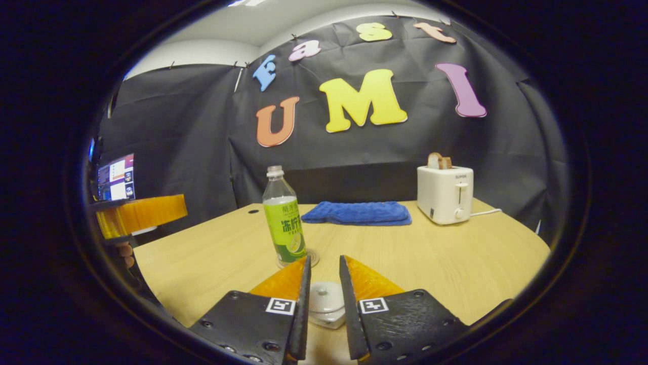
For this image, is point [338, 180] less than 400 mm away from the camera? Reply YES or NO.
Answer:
NO.
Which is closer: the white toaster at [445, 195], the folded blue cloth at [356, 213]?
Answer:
white toaster
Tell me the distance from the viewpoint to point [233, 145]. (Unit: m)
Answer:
0.989
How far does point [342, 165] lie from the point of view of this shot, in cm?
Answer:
68.1
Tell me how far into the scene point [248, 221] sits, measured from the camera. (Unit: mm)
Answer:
621
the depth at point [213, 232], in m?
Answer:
0.498
